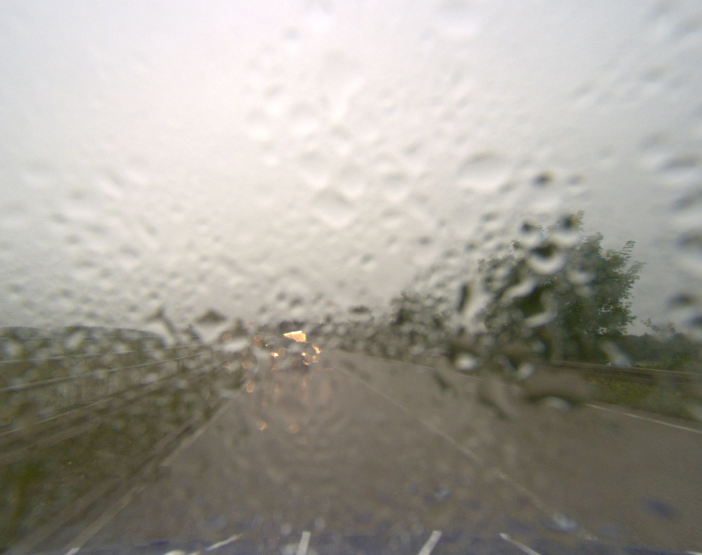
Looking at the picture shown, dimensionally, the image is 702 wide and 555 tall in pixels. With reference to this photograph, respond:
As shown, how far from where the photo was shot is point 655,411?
7499mm

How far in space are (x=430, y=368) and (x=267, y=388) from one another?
8464 mm

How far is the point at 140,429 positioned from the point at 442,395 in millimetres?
7223

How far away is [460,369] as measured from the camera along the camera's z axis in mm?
15002

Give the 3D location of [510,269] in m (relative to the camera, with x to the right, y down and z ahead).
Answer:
(6.69, -0.22, 17.76)

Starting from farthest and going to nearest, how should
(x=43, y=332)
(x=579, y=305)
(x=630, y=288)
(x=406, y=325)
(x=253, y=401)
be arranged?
1. (x=406, y=325)
2. (x=43, y=332)
3. (x=579, y=305)
4. (x=630, y=288)
5. (x=253, y=401)

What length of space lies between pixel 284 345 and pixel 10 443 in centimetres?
1643

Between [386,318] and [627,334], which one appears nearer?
[627,334]

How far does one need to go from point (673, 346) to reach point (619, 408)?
8.36 metres

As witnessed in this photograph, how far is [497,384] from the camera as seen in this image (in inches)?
463

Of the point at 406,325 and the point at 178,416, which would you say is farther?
the point at 406,325

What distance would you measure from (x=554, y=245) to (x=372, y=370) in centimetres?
851

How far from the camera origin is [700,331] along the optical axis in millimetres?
14979

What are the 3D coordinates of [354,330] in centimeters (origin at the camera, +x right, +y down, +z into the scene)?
(23, 624, 4498)

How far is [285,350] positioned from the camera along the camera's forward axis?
17.4m

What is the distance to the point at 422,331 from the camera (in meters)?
32.8

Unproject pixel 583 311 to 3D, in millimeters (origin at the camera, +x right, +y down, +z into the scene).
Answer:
(8003, 1321, 14525)

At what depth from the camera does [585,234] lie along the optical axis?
16023 mm

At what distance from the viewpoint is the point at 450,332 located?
105 feet

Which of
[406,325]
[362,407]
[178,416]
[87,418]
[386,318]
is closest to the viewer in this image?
[87,418]

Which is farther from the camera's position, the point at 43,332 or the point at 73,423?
the point at 43,332

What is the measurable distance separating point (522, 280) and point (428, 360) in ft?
17.3

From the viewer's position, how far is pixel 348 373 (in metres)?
15.5
